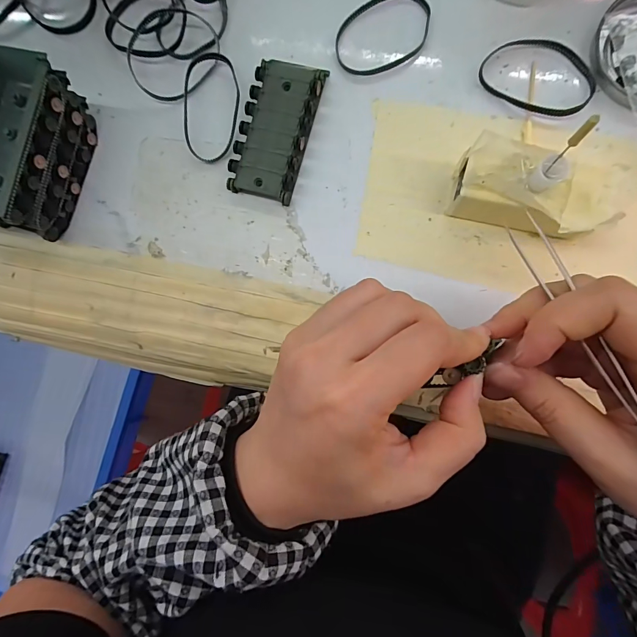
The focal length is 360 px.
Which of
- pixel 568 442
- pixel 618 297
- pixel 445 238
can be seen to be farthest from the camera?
pixel 445 238

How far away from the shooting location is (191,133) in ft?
0.819

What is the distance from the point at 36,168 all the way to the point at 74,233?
5.0cm

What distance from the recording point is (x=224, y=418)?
0.606 ft

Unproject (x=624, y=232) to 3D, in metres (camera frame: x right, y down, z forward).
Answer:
(0.188, -0.053, 0.222)

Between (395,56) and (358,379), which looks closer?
(358,379)

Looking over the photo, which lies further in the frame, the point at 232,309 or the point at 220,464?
the point at 232,309

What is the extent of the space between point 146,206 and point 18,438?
0.537 m

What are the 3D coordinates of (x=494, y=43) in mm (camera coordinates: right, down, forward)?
(116, -181, 239)

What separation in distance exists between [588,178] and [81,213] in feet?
1.056

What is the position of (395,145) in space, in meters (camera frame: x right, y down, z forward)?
(0.051, -0.115, 0.240)

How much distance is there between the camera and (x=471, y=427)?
0.149 metres

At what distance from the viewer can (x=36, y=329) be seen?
25.6 centimetres

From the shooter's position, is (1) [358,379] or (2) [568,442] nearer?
(1) [358,379]

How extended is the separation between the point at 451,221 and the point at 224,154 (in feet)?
0.524

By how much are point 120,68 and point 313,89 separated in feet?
0.481

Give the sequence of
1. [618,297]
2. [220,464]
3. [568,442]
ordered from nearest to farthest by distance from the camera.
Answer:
[618,297] < [568,442] < [220,464]

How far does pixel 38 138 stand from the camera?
0.718 feet

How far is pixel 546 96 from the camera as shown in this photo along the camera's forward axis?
0.233 m

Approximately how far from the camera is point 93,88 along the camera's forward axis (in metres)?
0.264

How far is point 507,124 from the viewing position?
0.766 ft

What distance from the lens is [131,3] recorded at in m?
0.264

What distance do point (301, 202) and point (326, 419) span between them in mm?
164
